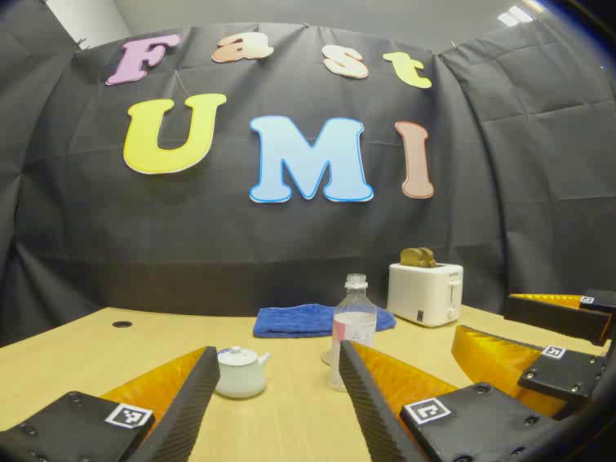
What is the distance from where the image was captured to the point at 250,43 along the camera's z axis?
2.576 feet

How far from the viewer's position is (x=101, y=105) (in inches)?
26.04

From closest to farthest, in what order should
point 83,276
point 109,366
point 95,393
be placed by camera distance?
point 95,393, point 109,366, point 83,276

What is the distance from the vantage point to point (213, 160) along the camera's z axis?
2.385ft

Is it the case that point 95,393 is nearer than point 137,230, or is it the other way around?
point 95,393

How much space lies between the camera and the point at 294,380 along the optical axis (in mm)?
361

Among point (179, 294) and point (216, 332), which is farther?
point (179, 294)

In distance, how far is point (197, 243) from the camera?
0.701 m

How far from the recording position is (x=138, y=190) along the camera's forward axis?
67.5 centimetres

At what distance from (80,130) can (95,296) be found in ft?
2.362

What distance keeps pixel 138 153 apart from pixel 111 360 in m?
0.691

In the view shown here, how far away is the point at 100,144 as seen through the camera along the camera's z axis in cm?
64.8

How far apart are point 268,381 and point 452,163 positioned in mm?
970

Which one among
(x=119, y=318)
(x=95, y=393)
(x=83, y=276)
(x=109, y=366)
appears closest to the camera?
(x=95, y=393)

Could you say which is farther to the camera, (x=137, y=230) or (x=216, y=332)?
(x=137, y=230)

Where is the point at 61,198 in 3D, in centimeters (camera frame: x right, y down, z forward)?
(-84.7, -13.8, 59.6)

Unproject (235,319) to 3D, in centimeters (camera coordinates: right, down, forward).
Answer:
(-20.3, 28.9, 68.5)

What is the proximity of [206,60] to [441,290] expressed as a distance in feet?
3.838

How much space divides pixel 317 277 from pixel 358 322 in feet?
1.412

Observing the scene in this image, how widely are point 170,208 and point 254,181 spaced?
0.885 ft

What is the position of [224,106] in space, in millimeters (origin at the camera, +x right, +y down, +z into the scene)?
(-263, -475, 746)

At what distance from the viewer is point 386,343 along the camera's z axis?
510 millimetres

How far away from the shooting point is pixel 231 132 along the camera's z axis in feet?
2.436
